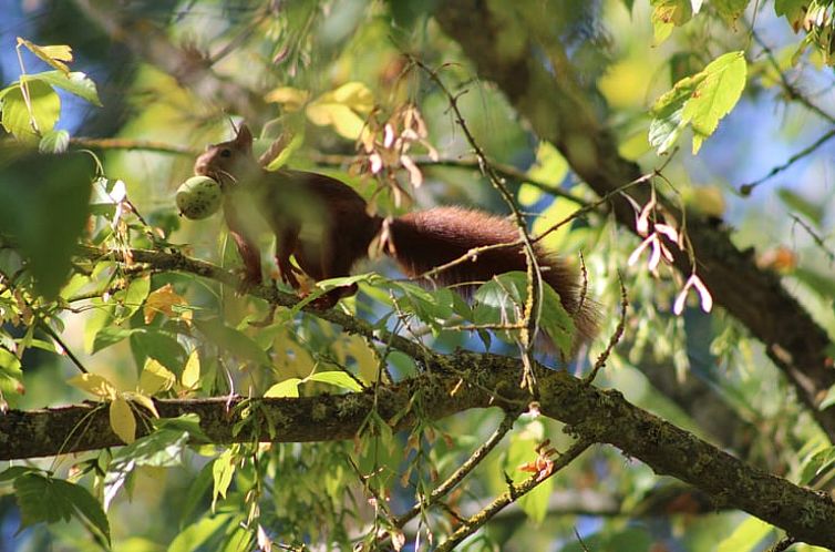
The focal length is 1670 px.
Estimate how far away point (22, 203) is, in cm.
83.5
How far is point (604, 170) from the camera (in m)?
1.922
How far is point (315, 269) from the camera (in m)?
1.727
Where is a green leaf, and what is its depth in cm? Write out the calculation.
Location: (715, 95)
Edge pixels: (693, 153), (740, 51)
Apparent size = √((740 − 693)² + (153 − 51)²) = 112 px
Real size ≈ 8.9 cm
Depth = focal length × real size / apparent size = 1670 × 8.9 / 112 = 132.7 cm
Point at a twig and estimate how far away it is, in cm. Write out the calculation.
Location: (519, 223)
Edge pixels: (413, 57), (533, 392)
Apparent size = √((533 − 413)² + (392 − 57)²) = 356 px
Real size ≈ 28.0 cm
Depth = focal length × real size / apparent size = 1670 × 28.0 / 356 = 131.3 cm
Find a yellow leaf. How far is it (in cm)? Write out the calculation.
Location: (342, 109)
Edge pixels: (308, 118), (373, 101)
Apparent size = √((373 − 308)² + (118 − 101)²) = 67 px
Real size ≈ 6.3 cm
Depth = focal length × real size / apparent size = 1670 × 6.3 / 67 = 157.0 cm
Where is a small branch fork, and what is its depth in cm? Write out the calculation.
Location: (459, 471)
Edge pixels: (398, 528), (517, 417)
Apparent size = √((517 − 398)² + (528 − 417)²) = 163 px
Real size ≈ 13.1 cm
Depth = focal length × real size / apparent size = 1670 × 13.1 / 163 = 134.2 cm
